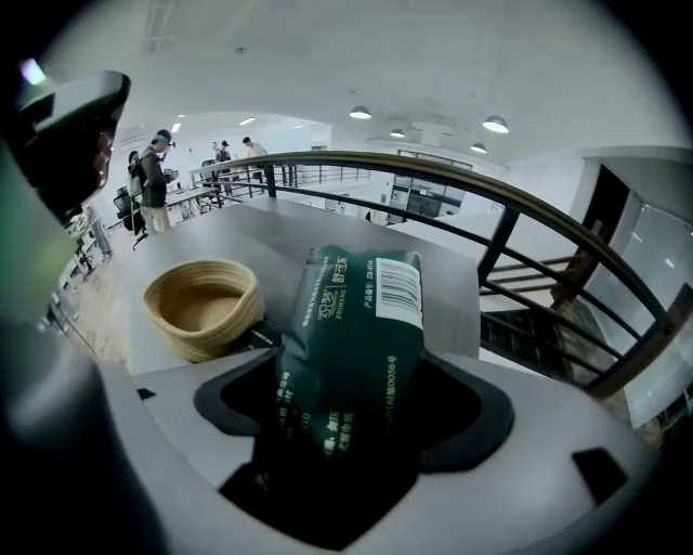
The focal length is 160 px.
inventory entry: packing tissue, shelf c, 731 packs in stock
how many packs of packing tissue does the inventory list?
731 packs
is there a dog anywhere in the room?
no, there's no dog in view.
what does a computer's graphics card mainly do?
it handles drawing the images and video that show up on the screen.
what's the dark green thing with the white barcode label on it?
it's a package with printed chinese writing on it.
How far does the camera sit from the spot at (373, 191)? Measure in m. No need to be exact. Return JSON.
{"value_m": 7.0}
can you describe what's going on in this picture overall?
it's a fisheye view of a bright indoor space, with a gripper close to a packaged item on a grey surface. a curved railing runs behind it, and a few people are standing around tables in the background. lamps hang from the white ceiling.
